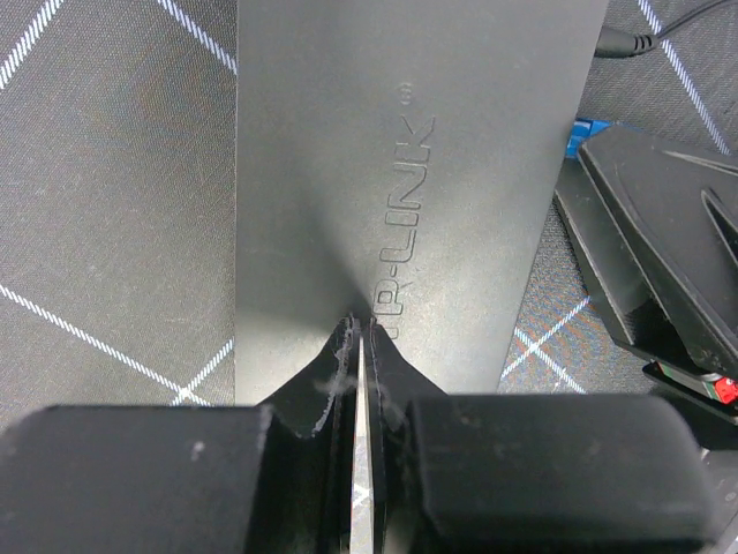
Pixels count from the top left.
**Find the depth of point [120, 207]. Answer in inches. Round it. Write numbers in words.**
Six inches.

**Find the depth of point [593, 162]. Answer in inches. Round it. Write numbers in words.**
Five inches.

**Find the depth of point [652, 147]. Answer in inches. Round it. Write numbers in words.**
Five inches.

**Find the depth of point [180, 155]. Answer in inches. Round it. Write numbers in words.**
Six inches.

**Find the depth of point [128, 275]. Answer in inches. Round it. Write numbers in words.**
Six inches.

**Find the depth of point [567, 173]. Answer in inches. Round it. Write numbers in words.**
Seven inches.

